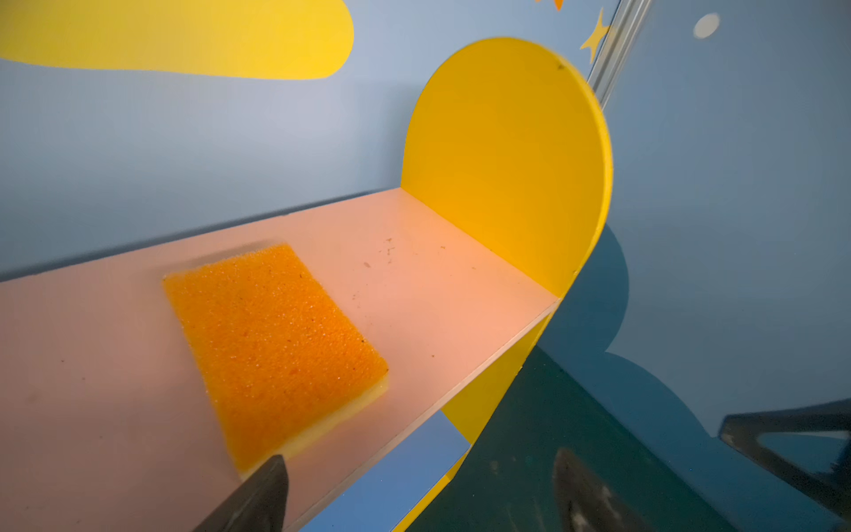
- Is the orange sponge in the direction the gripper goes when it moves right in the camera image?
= no
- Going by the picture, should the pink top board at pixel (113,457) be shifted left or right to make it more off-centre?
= left
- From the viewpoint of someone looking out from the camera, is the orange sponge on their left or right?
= left
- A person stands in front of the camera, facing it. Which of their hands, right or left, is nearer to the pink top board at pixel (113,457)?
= right
